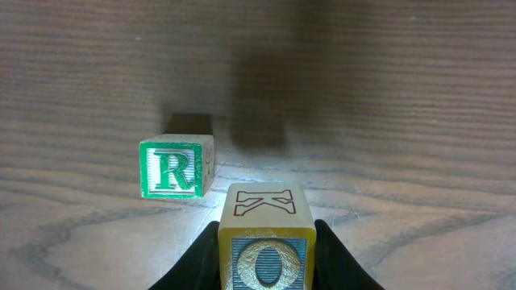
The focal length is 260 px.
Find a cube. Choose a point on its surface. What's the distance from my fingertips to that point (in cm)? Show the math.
Where the fingertips would meet: at (257, 238), depth ≈ 9.5 cm
Cube: at (268, 236), depth ≈ 7.5 cm
Ahead = object depth − fingertip depth = 7.5 − 9.5 = -2.0 cm
Right of the fingertips ≈ 0.3 cm
Down from the fingertips ≈ -0.8 cm
Straight-line distance = √(ahead² + right² + down²) = √((-2.0)² + 0.3² + (-0.8)²) = 2.2 cm
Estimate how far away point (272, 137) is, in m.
0.15
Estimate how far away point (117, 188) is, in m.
0.16
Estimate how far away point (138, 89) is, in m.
0.15
